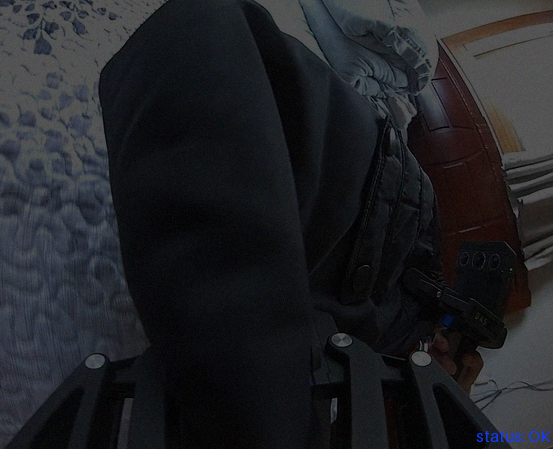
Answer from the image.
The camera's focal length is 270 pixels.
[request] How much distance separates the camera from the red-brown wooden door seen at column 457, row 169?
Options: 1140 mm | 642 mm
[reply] 1140 mm
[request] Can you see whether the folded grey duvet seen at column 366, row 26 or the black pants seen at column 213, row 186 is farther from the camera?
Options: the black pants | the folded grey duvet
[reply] the folded grey duvet
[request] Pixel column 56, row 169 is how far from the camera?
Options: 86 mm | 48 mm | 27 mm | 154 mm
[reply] 154 mm
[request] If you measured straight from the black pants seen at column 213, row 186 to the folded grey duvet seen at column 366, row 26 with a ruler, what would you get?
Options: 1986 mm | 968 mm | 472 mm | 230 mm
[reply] 968 mm
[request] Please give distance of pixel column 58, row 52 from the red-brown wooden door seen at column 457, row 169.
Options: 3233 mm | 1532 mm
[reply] 1532 mm
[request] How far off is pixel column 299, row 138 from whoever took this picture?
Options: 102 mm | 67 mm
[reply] 102 mm
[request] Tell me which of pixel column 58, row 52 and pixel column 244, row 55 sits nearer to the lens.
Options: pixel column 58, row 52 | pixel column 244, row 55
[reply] pixel column 244, row 55
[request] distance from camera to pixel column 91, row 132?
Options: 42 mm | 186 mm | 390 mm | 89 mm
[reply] 186 mm
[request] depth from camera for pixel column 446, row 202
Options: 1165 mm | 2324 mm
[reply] 1165 mm
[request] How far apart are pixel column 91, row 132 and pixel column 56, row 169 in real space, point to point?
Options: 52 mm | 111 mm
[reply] 52 mm
